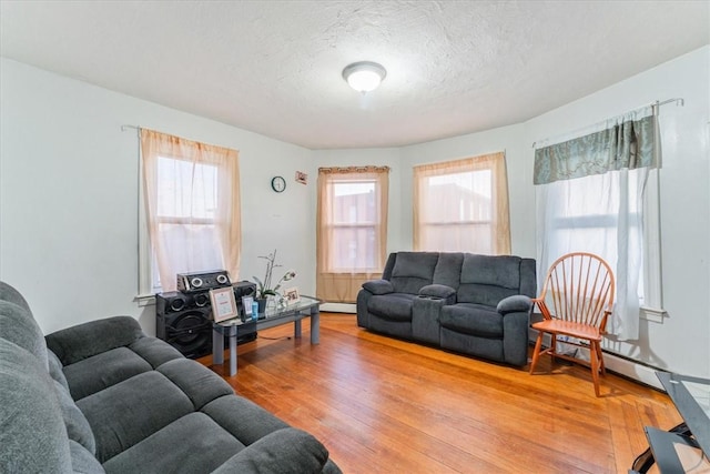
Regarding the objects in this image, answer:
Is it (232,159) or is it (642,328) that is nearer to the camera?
(642,328)

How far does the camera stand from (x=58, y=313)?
2410 millimetres

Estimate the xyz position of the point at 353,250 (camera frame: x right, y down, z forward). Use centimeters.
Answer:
(-3, 20, 450)

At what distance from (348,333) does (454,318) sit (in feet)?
4.33

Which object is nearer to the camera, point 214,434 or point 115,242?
point 214,434

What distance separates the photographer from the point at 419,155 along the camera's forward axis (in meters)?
4.32

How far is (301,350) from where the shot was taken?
3.12m

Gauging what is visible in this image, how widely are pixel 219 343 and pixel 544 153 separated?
12.6 ft

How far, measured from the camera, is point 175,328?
9.04 ft

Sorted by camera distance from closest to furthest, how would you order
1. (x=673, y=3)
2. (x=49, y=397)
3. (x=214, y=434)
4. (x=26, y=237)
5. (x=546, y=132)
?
(x=49, y=397) → (x=214, y=434) → (x=673, y=3) → (x=26, y=237) → (x=546, y=132)

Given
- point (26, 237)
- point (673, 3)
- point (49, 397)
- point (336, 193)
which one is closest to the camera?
point (49, 397)

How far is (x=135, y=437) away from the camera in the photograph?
1.22m

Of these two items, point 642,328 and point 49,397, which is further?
point 642,328

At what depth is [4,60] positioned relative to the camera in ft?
7.18

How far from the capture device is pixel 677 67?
223 cm

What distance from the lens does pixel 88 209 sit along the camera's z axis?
256 centimetres

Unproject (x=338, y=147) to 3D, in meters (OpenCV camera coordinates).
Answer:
(-0.24, -1.35, 4.46)

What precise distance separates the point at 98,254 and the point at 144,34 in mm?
1856

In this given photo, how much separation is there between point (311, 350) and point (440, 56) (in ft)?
9.49

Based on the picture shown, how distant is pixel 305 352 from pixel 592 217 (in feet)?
10.1

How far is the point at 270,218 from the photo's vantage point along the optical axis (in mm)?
4035

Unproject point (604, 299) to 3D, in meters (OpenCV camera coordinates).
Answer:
(2.07, 0.52, 2.47)

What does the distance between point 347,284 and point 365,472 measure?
304cm
